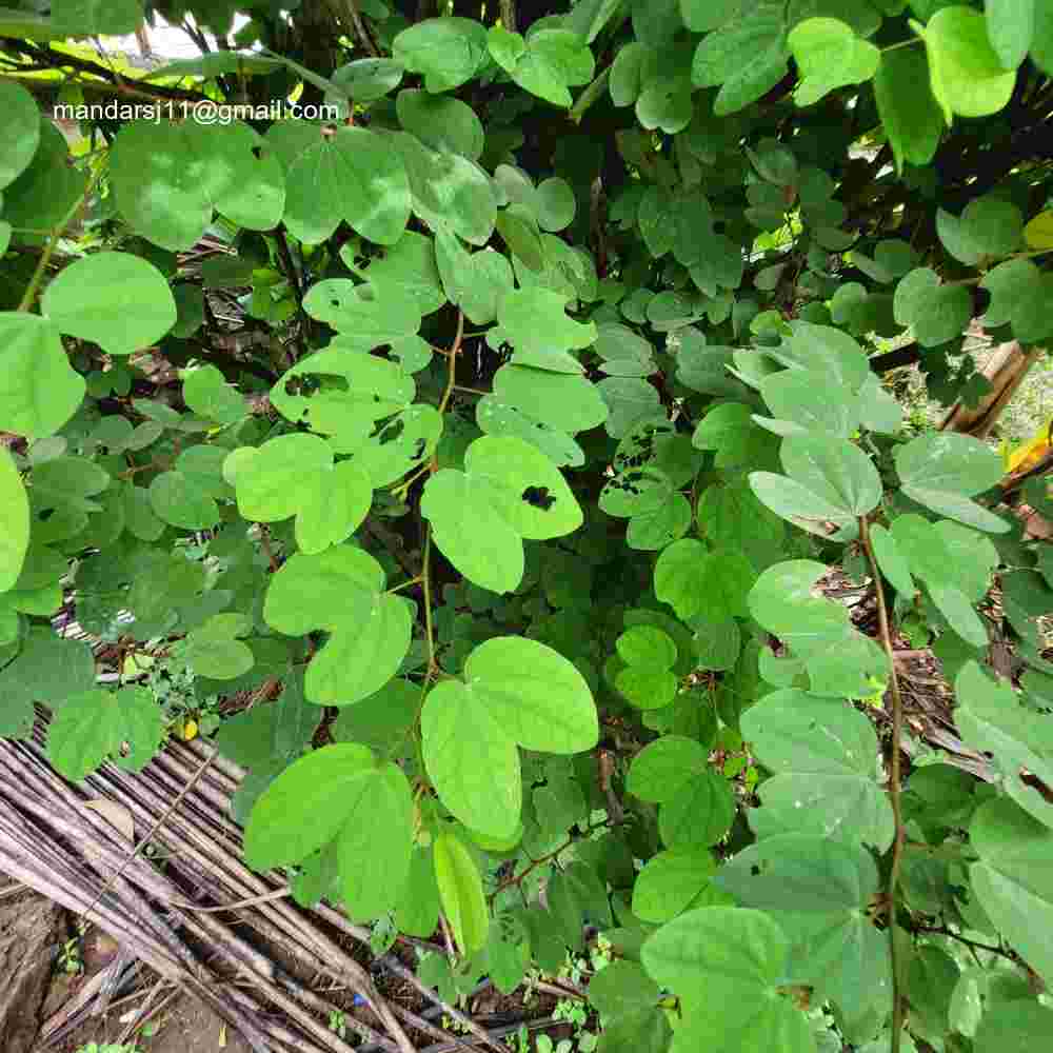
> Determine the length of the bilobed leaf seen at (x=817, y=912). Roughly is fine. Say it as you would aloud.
Six centimetres.
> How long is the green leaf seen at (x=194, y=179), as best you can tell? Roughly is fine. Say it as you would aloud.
Seven centimetres.
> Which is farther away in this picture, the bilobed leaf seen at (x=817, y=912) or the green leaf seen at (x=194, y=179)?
The green leaf.
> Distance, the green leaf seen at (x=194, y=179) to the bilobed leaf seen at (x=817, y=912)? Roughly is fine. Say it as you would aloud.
Thirty-five centimetres.
